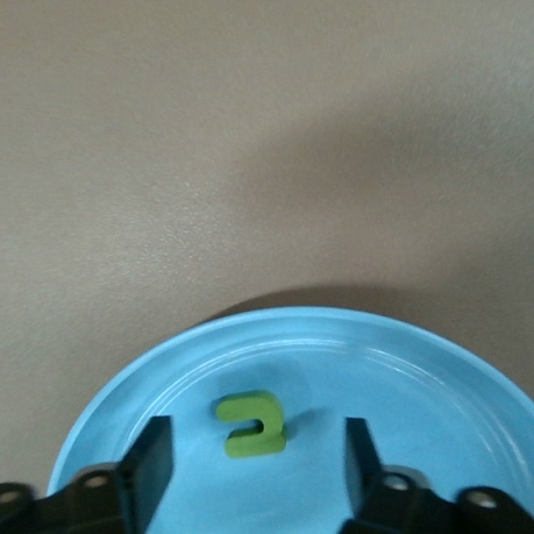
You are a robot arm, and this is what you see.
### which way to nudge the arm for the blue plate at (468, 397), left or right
right

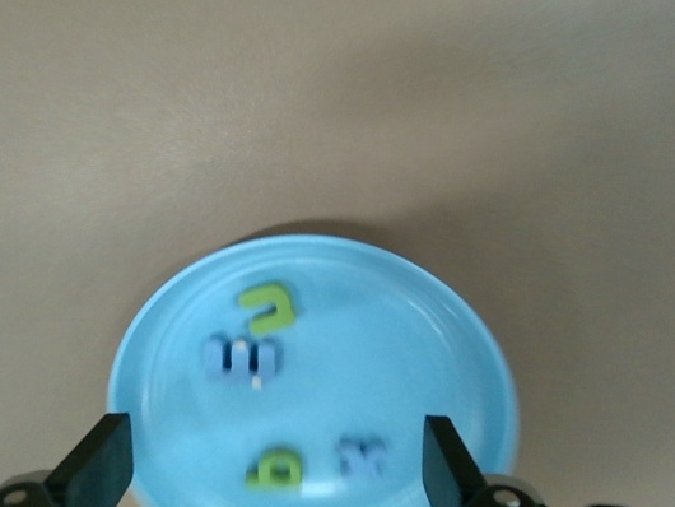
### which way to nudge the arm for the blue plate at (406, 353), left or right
right

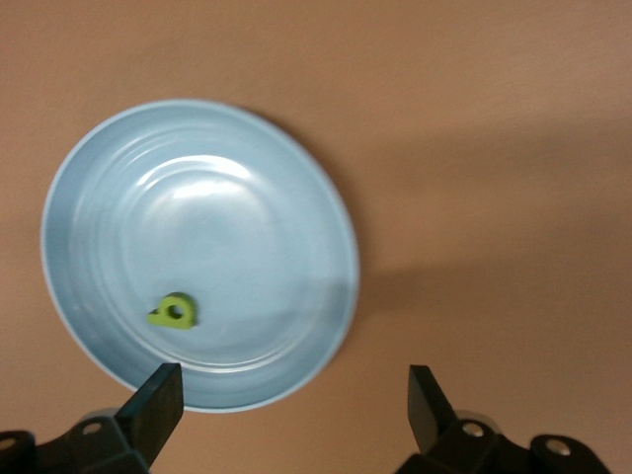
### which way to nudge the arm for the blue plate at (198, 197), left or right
left

